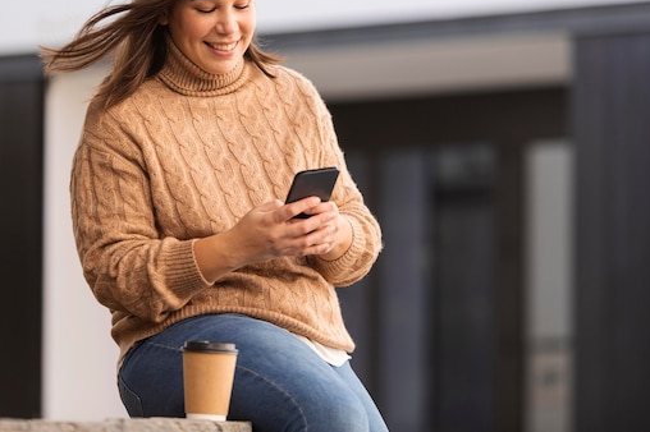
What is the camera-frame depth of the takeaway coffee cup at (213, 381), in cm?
450.5
